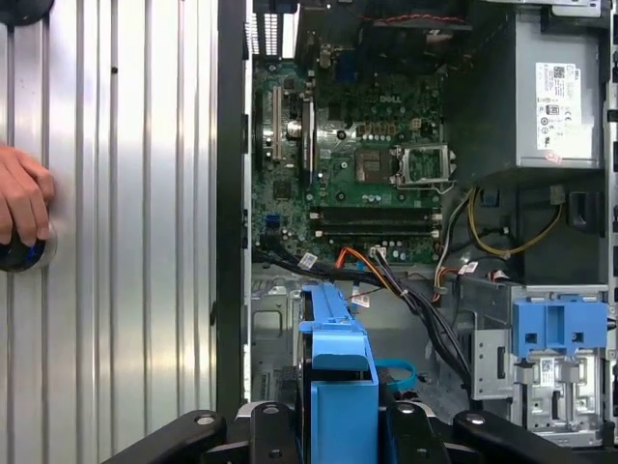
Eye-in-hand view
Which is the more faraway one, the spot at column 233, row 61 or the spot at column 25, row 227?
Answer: the spot at column 25, row 227
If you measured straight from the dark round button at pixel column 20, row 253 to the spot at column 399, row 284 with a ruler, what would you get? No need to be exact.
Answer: around 42 cm
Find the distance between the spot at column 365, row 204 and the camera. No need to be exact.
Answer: around 47 cm
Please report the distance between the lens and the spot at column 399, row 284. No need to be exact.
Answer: around 41 cm
